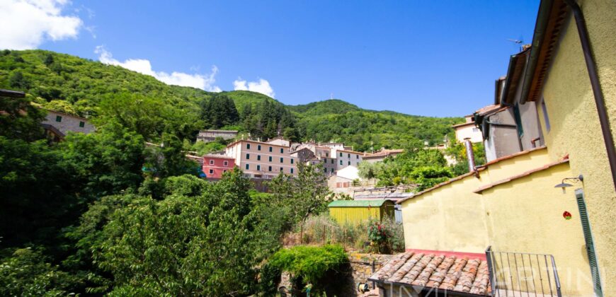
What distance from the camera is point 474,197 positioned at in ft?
28.1

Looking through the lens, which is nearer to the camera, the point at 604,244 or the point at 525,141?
the point at 604,244

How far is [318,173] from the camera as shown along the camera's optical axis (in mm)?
22781

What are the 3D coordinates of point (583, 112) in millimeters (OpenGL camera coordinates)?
(3713, 492, -3760)

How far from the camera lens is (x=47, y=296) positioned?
7863 millimetres

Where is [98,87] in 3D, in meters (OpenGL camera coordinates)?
(-51.95, 15.16, -68.94)

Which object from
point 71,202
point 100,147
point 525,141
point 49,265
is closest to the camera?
point 525,141

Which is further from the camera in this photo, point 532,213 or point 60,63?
point 60,63

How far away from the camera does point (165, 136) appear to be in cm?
2898

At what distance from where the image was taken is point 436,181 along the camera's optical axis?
22.9 m

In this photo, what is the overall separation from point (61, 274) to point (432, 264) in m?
16.5

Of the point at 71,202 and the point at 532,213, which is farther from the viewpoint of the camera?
the point at 71,202

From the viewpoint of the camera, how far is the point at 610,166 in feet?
10.2

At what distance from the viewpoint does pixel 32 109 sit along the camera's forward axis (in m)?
23.3

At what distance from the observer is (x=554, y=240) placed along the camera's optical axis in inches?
202

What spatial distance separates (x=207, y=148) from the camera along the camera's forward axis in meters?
69.8

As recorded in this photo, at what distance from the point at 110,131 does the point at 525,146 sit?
1149 inches

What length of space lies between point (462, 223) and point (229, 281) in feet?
24.3

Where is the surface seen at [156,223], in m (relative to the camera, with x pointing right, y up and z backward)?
(-4.50, -2.21, -8.25)

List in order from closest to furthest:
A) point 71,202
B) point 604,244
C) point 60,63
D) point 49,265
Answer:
1. point 604,244
2. point 49,265
3. point 71,202
4. point 60,63

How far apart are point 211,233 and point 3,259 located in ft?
35.1

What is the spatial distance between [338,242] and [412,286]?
22.6 feet

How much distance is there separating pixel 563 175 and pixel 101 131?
110 feet
